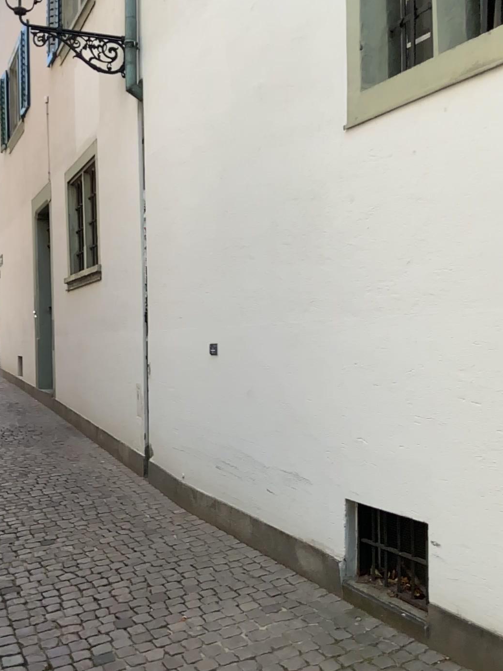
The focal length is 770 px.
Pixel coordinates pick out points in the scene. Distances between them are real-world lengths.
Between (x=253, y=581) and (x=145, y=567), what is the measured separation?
70 cm

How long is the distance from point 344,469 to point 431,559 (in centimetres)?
73

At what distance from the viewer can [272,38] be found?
450cm

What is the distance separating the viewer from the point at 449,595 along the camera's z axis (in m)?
3.20

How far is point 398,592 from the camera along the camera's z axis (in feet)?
11.9

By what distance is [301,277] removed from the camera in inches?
167

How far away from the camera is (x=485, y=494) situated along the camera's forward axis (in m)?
3.03

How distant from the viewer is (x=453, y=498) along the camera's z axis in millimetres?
3186

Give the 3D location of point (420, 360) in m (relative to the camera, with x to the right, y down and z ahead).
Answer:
(0.74, 0.11, 3.37)

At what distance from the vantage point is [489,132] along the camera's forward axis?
303cm

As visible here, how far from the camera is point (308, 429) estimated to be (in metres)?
4.19

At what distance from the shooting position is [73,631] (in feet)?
12.0

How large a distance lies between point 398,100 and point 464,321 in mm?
1070

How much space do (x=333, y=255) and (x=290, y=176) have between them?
638 millimetres

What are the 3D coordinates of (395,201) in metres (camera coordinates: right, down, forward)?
(0.65, -0.61, 3.52)

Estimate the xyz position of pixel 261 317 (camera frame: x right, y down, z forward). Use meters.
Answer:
(0.06, -0.11, 4.66)
